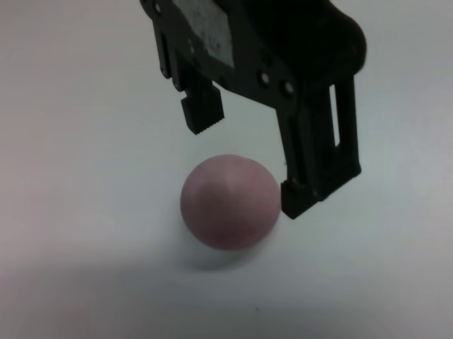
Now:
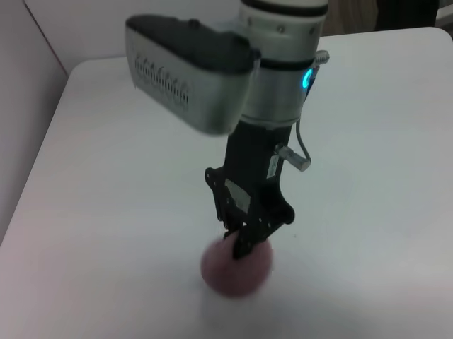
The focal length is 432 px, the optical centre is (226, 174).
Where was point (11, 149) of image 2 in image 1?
out of view
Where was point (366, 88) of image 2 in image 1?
out of view
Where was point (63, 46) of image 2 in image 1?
out of view
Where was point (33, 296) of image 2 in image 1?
out of view
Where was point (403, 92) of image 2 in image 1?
out of view
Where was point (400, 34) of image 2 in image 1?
out of view
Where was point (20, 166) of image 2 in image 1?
out of view
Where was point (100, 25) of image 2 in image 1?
out of view
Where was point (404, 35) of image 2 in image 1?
out of view
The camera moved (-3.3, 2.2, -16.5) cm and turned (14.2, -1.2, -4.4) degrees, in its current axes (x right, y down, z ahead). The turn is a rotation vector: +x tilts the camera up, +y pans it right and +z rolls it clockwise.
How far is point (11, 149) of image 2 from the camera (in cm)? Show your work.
Match in image 1: out of view, so can't triangulate
Depth by eye ≈ 70.5 cm
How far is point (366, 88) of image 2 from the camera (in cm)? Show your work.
Match in image 1: out of view, so can't triangulate
Depth by eye ≈ 68.7 cm
